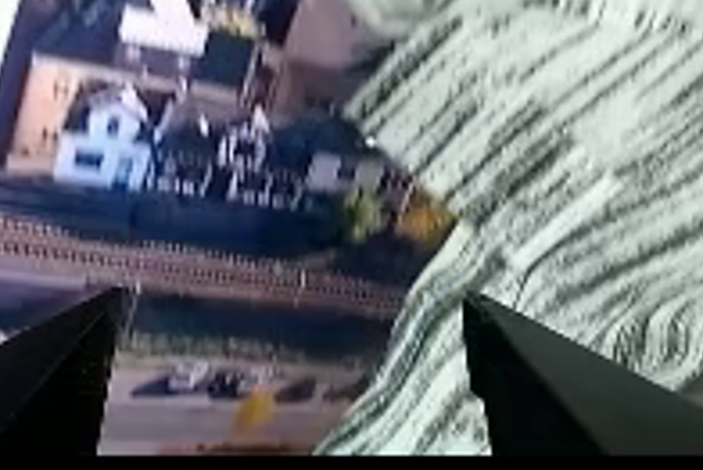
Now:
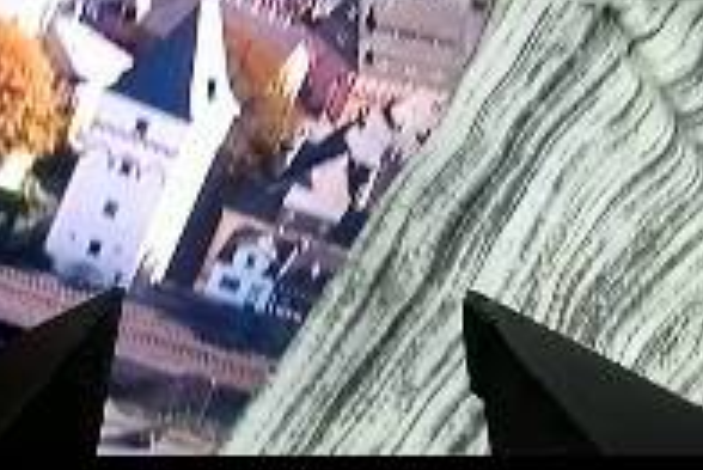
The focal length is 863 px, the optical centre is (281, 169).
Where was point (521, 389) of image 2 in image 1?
on the gripper
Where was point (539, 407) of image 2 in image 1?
on the gripper
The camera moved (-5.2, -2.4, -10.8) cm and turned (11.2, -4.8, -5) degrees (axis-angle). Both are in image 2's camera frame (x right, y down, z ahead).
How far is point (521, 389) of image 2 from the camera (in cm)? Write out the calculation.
In image 1: it moves with the camera, so can't triangulate
Depth: about 10.7 cm
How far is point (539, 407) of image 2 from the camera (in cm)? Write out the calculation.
In image 1: it moves with the camera, so can't triangulate
Depth: about 10.5 cm
